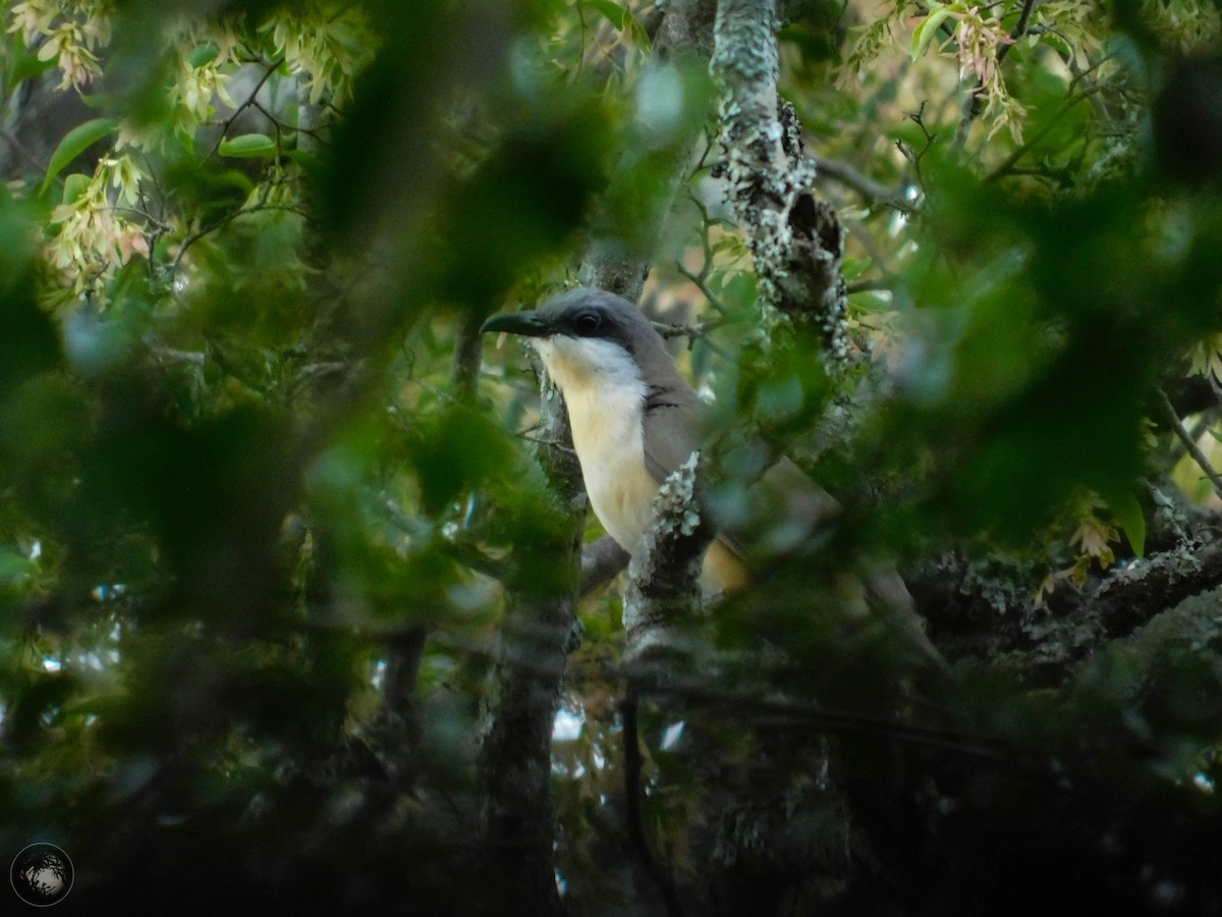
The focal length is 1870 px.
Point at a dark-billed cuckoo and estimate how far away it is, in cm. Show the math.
Location: (664, 436)
Edge pixels: (513, 312), (942, 664)
Span in the image = √((942 - 513)² + (664 - 312)²) = 555 px
True span ≈ 19.0 cm
Distance from the camera = focal length · true span / span in the image = 1870 · 19.0 / 555 = 64.0 cm
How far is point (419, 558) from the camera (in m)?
0.338
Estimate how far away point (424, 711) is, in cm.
35.7
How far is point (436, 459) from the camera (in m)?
0.335
